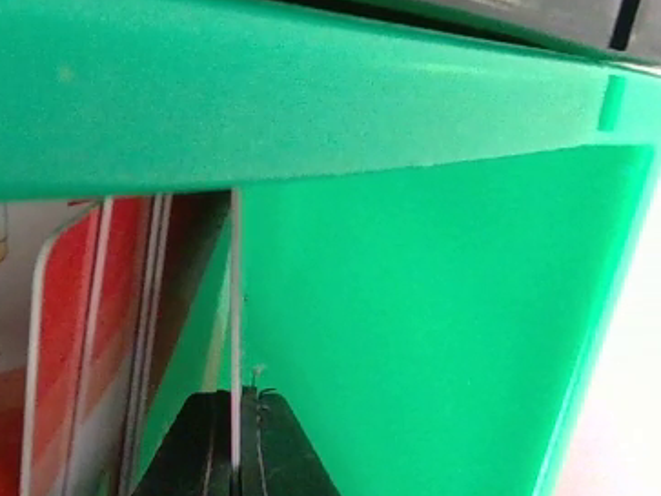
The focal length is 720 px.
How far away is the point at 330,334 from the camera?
13.8cm

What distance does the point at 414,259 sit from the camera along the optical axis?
129mm

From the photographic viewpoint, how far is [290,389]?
143 millimetres

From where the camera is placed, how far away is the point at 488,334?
0.127 metres

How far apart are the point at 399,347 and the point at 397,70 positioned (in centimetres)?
8.7

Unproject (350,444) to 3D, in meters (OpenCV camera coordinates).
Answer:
(0.003, 0.037, 0.142)

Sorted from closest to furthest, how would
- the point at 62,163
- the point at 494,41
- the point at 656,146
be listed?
the point at 62,163, the point at 494,41, the point at 656,146

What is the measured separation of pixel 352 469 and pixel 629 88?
8.7 cm

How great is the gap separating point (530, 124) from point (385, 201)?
0.055m

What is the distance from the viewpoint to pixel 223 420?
0.271 feet

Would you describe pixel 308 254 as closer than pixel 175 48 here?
No

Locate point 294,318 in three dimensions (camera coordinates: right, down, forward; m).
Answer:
(-0.007, 0.013, 0.138)

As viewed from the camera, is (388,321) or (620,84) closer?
(620,84)

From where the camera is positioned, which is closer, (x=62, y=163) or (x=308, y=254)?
(x=62, y=163)

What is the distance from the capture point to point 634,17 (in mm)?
88

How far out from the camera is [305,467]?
7.2 cm

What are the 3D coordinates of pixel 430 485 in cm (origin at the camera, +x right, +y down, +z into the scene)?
(1.7, 4.2, 13.7)

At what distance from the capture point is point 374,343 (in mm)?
135

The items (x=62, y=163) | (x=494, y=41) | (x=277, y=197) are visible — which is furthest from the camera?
(x=277, y=197)

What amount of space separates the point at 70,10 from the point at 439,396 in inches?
4.39

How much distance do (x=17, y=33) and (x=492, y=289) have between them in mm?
103

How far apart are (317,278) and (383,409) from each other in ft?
0.089

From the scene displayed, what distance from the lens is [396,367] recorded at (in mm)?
135
